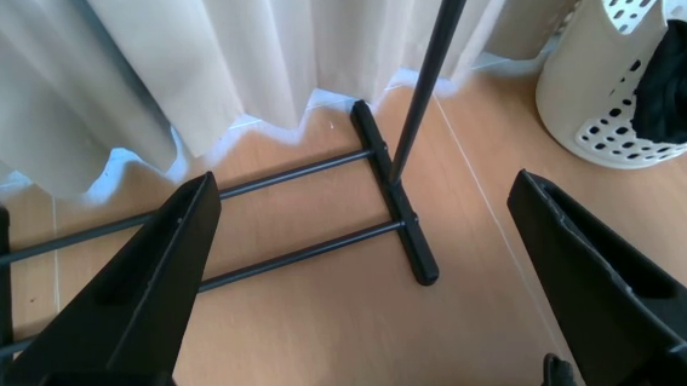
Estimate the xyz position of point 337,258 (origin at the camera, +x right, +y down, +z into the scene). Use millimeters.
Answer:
(-12, 124, 751)

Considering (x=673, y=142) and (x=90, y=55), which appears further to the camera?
(x=673, y=142)

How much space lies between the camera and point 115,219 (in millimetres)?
767

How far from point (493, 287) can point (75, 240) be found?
0.787 m

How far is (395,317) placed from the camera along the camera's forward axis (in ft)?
2.331

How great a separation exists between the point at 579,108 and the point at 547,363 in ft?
1.546

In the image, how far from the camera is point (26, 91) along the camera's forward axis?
57.1cm

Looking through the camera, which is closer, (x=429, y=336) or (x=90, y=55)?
(x=90, y=55)

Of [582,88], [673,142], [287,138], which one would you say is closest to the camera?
[673,142]

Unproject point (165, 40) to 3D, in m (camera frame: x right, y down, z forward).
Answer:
(-0.248, -0.212, 0.549)

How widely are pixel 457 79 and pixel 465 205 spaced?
291 mm

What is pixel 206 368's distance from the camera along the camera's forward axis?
663mm

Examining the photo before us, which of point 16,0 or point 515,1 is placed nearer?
point 16,0

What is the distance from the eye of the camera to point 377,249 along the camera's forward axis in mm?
761

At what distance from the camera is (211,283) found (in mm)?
706

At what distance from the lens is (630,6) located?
2.080 ft

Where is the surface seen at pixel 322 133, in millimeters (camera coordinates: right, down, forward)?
(-46, -129, 865)

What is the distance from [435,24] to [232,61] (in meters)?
0.384

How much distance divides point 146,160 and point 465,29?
25.70 inches

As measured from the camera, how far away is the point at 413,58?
2.850 feet

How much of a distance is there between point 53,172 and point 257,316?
1.417 ft

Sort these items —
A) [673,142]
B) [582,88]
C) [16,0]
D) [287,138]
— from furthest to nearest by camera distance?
[287,138] → [582,88] → [673,142] → [16,0]

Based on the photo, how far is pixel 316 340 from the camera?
2.261 ft
